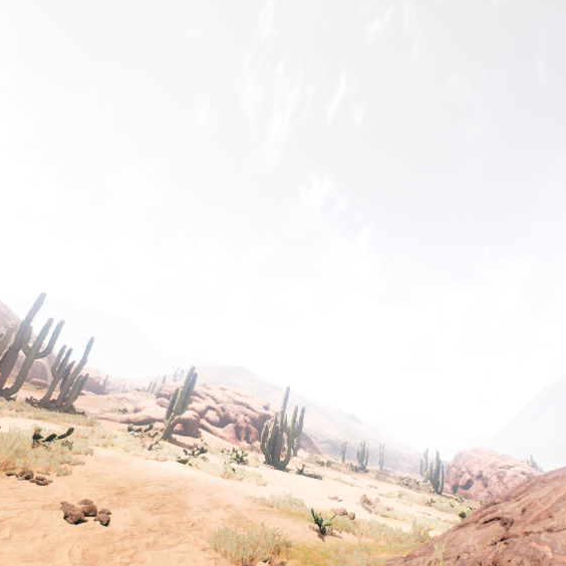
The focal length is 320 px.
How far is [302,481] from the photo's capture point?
1231 cm

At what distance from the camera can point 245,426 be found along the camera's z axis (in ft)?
83.2

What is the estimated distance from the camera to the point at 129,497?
4.69 m

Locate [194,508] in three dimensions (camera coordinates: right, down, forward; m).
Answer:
(-1.44, 3.66, 4.96)

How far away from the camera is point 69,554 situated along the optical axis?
8.70 ft

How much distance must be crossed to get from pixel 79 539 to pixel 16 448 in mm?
2668

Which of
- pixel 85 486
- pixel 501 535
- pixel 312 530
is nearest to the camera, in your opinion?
pixel 501 535

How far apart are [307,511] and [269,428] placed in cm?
982

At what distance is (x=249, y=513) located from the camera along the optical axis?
549 centimetres

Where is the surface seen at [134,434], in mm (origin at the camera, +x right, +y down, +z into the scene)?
(-5338, 5509, 11149)

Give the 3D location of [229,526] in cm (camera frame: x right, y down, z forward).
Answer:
(-79, 358, 451)

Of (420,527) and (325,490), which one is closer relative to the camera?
(420,527)

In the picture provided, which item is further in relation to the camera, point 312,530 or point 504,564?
point 312,530

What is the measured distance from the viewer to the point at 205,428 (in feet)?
79.9

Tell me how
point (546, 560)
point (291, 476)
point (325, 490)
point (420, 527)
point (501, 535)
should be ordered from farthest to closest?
point (291, 476) → point (325, 490) → point (420, 527) → point (501, 535) → point (546, 560)

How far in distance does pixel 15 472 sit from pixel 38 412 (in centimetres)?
993

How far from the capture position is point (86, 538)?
10.0 ft

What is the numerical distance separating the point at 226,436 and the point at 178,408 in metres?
11.4

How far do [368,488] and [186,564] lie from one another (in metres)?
16.5

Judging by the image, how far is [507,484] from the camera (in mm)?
27148

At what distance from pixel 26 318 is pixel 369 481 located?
22.9 meters

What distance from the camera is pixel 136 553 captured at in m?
2.97

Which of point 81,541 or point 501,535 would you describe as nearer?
point 81,541
